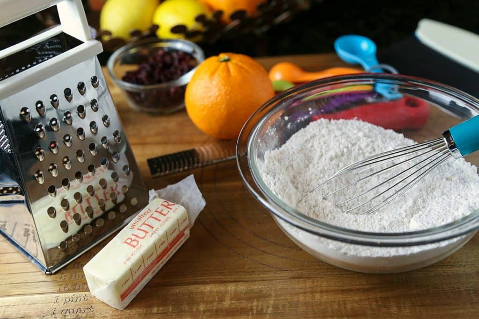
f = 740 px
How wide must the gripper open to fit around the small glass bowl at 152,92?
A. 8.9cm B. 4.8cm
-> A
Would you mind estimating how wide the butter wrapper at 143,245 is?
A. 2.5cm B. 1.5cm C. 4.4cm
-> C
need width of the orange at 226,94
A. 16.0cm B. 8.3cm
-> B
